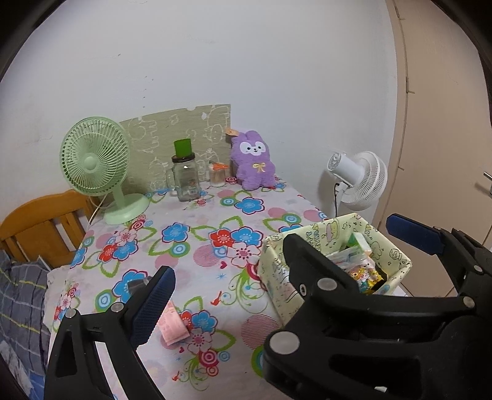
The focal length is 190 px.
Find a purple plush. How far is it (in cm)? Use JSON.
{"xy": [250, 153], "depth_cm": 59.9}
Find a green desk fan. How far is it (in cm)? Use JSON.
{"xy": [94, 152], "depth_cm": 31.9}
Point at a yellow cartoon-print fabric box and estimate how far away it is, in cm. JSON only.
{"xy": [328, 235], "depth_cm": 30.6}
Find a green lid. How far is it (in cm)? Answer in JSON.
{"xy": [183, 145], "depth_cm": 49.2}
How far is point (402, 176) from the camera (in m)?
0.882
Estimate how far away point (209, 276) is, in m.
0.330
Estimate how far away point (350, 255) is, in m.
0.244
